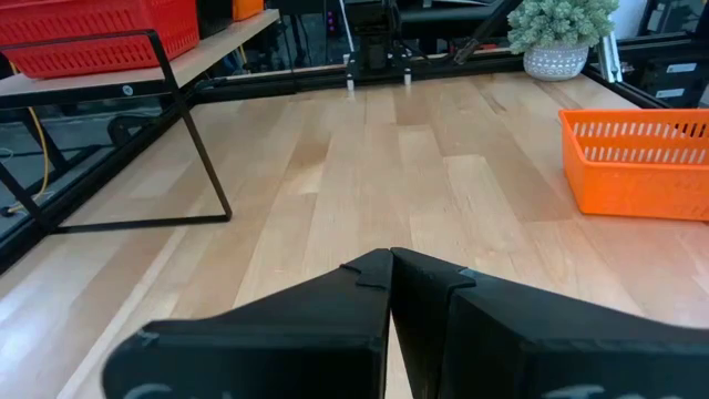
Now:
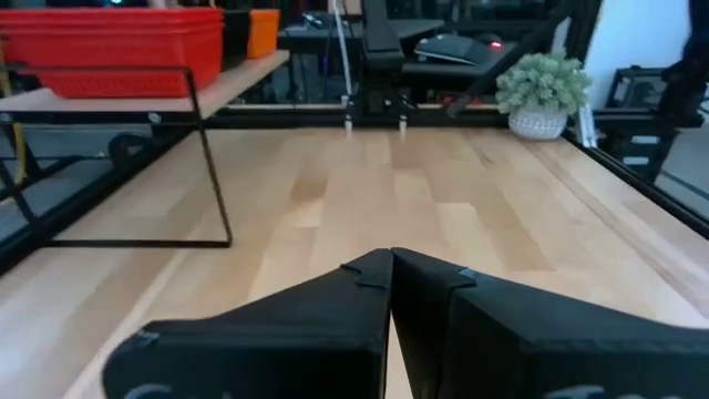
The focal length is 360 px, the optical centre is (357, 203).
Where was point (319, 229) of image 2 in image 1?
[320, 195]
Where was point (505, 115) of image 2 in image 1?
[519, 57]
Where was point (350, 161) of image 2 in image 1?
[353, 121]
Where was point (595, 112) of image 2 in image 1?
[621, 42]
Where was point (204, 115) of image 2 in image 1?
[180, 83]
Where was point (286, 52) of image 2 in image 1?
[275, 11]
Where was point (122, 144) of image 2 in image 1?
[121, 126]
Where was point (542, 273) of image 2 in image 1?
[560, 223]
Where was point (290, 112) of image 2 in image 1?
[288, 77]
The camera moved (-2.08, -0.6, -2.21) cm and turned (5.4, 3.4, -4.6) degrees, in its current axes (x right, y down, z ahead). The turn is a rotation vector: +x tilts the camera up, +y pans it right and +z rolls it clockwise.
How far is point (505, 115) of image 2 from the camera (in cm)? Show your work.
Same point in image 1: (519, 57)
Lens distortion: small
Without the rotation = (519, 57) rotated by (-5.4, -3.4, 4.6) degrees = (499, 110)
Parallax in x = 499 - 505 = -6 px, too small to triangulate
Estimated depth ≈ 71.0 cm
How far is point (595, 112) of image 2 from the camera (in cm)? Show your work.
Same point in image 1: (621, 42)
Lens distortion: small
Without the rotation = (621, 42) rotated by (-5.4, -3.4, 4.6) degrees = (591, 106)
Parallax in y = 106 - 112 = -6 px, too small to triangulate
Estimated depth ≈ 72.5 cm
